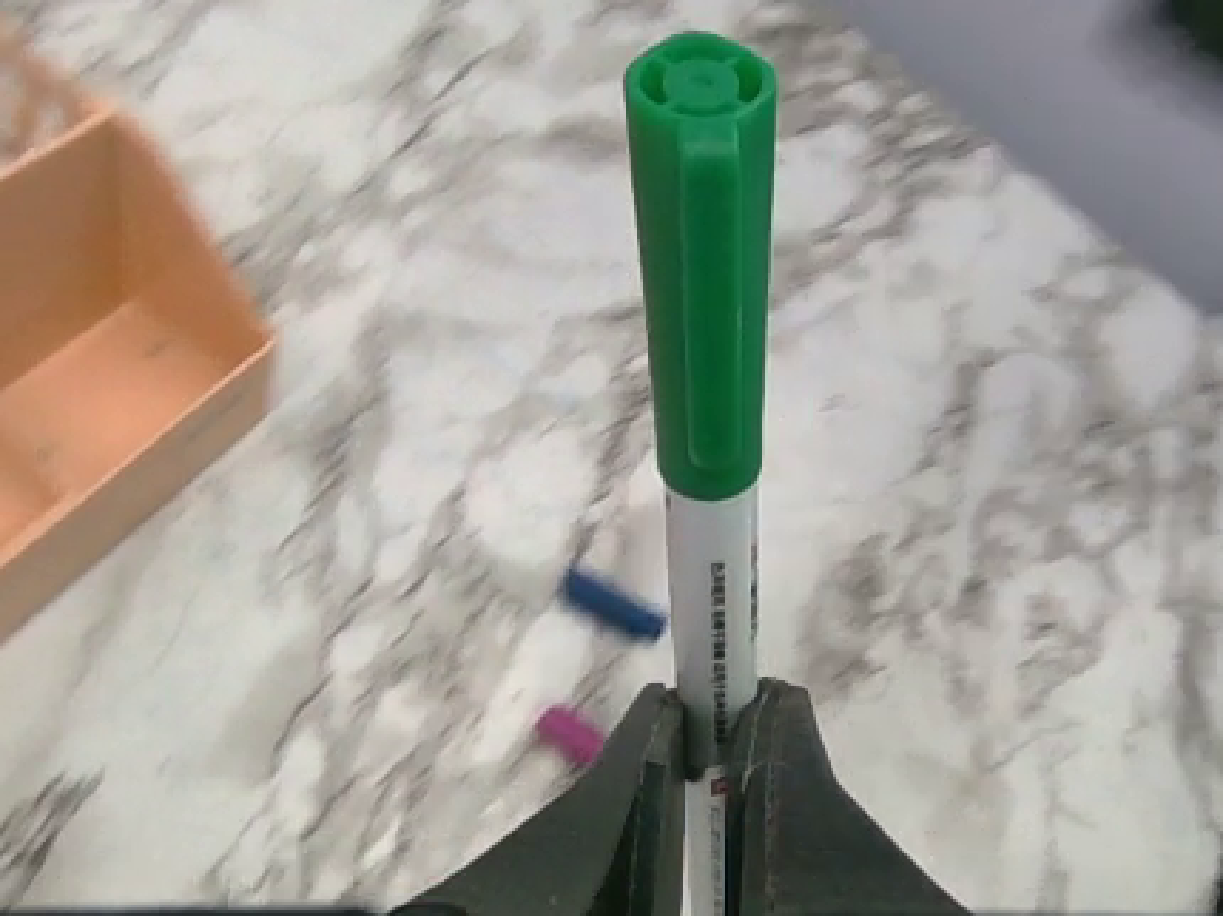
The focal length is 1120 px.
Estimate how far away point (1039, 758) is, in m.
0.47
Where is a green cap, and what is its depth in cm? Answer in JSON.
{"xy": [695, 95], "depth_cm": 8.7}
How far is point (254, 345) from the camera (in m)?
0.37
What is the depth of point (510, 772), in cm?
37.5
